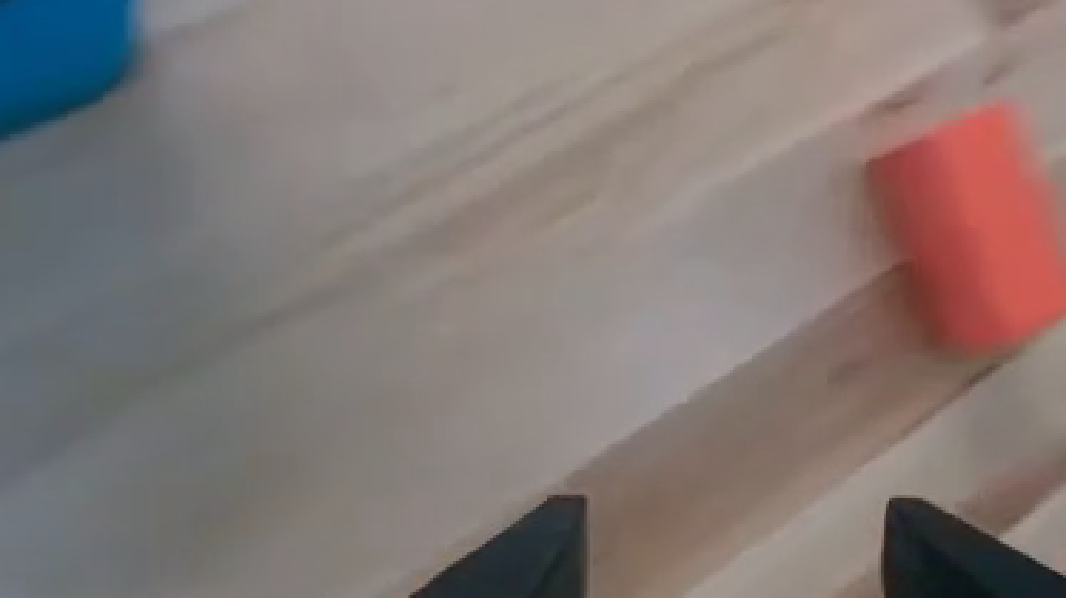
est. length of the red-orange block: 6.2 centimetres.
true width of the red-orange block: 4.0 centimetres.
